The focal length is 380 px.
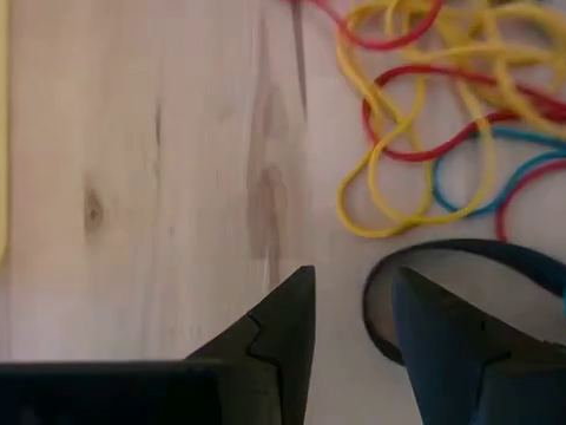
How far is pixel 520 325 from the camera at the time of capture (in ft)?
0.371

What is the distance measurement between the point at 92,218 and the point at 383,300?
4.32 inches

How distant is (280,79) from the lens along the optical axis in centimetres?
13.4

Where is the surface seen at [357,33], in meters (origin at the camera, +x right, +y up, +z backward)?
(0.025, 0.060, -0.127)

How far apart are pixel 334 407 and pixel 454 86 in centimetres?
11.3

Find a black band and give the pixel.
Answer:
(508,255)

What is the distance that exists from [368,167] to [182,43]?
0.082 metres

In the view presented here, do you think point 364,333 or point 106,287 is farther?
point 106,287

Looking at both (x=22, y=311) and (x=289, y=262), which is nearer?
(x=289, y=262)

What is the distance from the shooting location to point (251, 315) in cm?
7.5

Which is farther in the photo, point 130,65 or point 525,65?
point 130,65

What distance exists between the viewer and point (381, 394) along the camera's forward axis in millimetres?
123

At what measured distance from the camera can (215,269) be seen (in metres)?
0.137

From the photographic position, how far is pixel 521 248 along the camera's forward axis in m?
0.113

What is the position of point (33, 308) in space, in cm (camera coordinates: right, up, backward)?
(-9.4, -3.6, -15.3)

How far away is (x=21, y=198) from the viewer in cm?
15.6

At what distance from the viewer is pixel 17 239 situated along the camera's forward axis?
15.5cm

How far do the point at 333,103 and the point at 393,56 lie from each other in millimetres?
25
